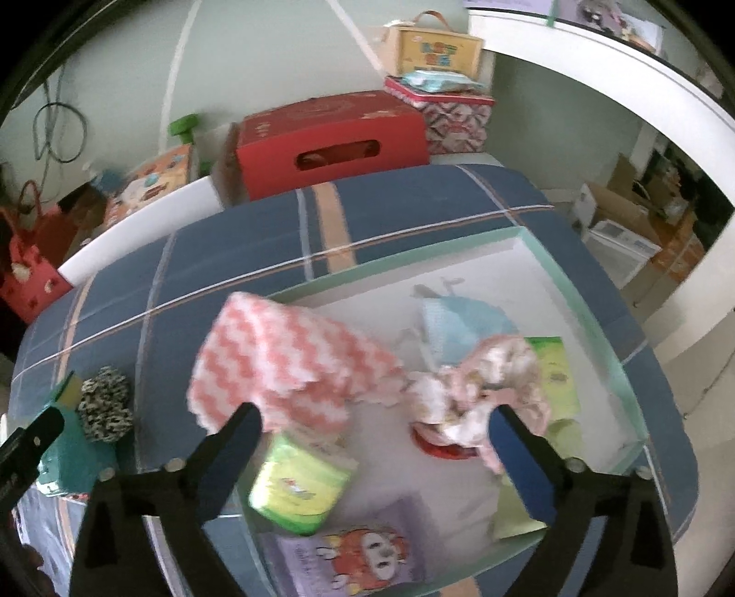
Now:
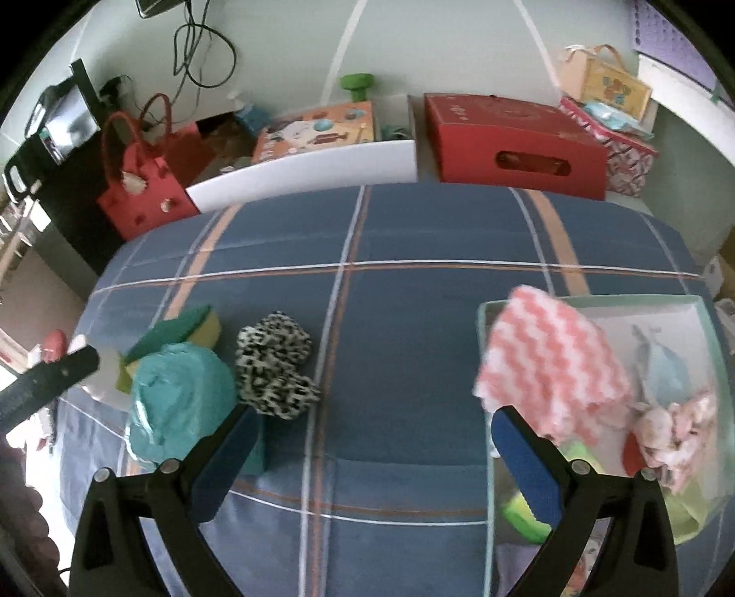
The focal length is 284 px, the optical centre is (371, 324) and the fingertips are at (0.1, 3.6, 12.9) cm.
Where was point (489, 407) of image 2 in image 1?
[197, 412]
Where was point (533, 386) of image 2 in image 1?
[239, 384]
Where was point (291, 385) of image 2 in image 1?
[109, 417]
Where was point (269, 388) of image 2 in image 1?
[95, 421]
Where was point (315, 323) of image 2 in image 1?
[132, 365]
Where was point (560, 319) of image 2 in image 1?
[254, 315]
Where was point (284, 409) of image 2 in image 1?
[105, 434]
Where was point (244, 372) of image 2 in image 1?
[82, 414]
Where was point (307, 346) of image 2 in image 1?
[124, 385]
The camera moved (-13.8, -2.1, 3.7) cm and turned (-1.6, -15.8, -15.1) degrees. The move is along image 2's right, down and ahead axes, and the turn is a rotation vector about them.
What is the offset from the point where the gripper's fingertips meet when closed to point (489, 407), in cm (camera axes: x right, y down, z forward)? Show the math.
In image 1: (197, 412)
Lens distortion: too large to triangulate
Depth ≈ 13.7 cm
Right of the camera ≈ 6.2 cm
Down from the camera ≈ 4.4 cm
Offset = (right, down, depth) − fingertips = (6.2, 4.4, 13.7) − (0.1, 3.6, 12.9) = (6.1, 0.8, 0.8) cm
Is that point where the fingertips would close? no
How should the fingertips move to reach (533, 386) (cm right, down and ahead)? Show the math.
In image 1: (239, 384)
Lens distortion: too large to triangulate
Depth ≈ 14.4 cm
Right of the camera ≈ 9.5 cm
Down from the camera ≈ 3.7 cm
Offset = (right, down, depth) − fingertips = (9.5, 3.7, 14.4) − (0.1, 3.6, 12.9) = (9.4, 0.1, 1.5) cm
Is that point where the fingertips would close? no
